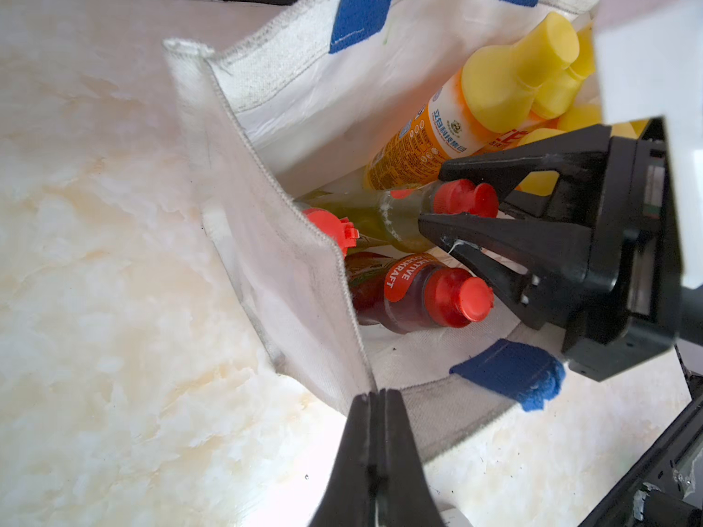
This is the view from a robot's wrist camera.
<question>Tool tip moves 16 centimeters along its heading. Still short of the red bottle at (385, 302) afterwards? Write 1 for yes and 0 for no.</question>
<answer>0</answer>
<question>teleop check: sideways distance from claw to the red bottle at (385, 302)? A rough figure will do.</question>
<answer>About 1 centimeter to the right.</answer>
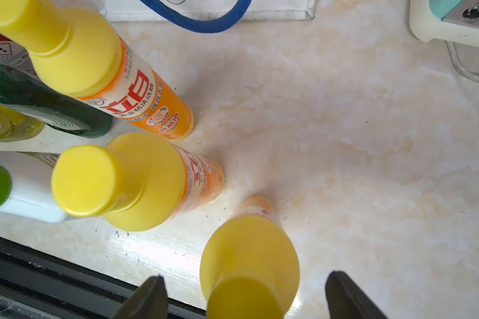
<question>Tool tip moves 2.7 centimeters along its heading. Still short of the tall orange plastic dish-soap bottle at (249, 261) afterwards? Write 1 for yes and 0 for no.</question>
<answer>0</answer>
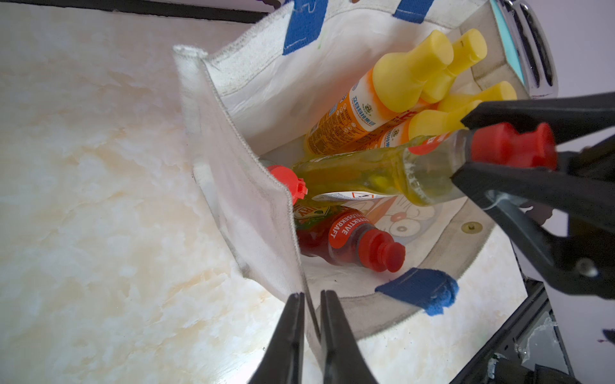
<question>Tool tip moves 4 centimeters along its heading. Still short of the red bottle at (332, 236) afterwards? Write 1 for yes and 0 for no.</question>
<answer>1</answer>
